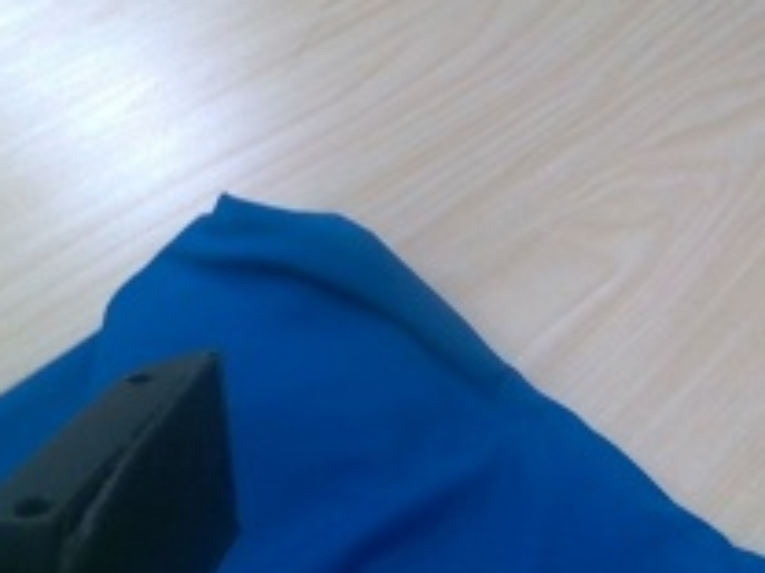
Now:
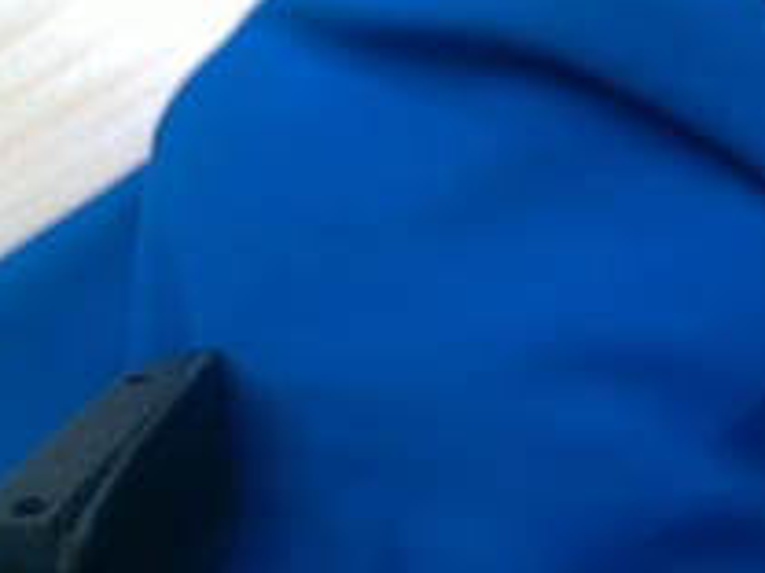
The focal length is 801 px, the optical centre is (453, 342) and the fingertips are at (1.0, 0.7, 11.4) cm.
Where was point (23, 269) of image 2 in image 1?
[20, 395]
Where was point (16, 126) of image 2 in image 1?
[16, 326]
